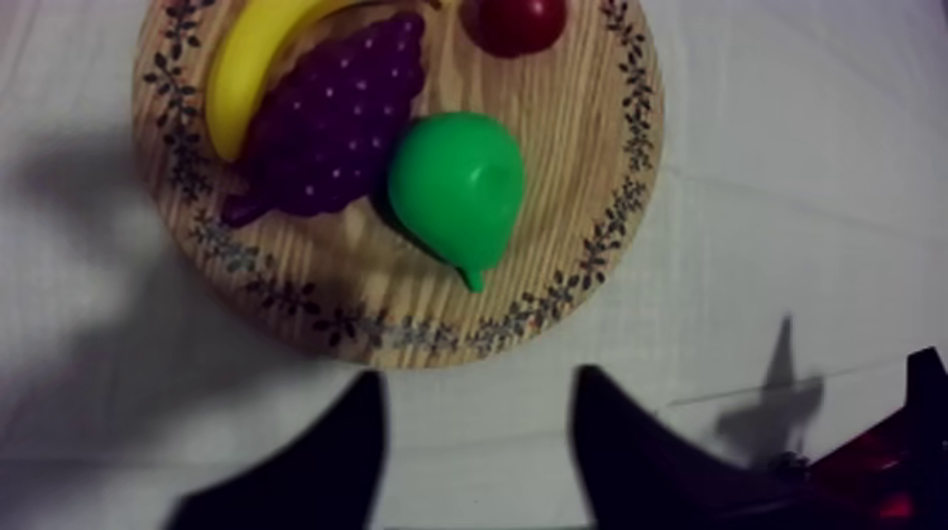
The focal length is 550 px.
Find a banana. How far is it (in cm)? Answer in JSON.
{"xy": [247, 65], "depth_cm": 22.9}
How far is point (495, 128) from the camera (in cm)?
25.9
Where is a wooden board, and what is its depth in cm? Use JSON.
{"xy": [581, 147], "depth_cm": 33.9}
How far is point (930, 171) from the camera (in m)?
0.60
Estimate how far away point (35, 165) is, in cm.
22.1
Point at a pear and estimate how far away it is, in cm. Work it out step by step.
Pixel: (456, 188)
Edge pixels: (427, 249), (492, 119)
Size in the image = sqrt((492 - 427)^2 + (249 - 119)^2) = 145 px
Actual size: about 7.2 cm
Distance from the camera = focal length * actual size / size in the image = 550 * 7.2 / 145 = 27.3 cm
